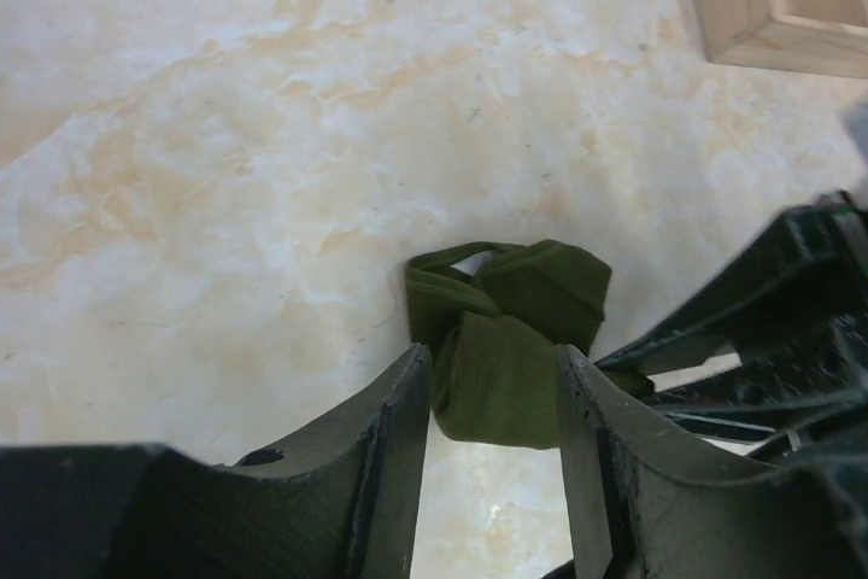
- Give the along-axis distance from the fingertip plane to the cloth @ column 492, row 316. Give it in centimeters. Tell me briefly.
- It's 5.7 cm.
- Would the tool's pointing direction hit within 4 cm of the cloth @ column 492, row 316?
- nope
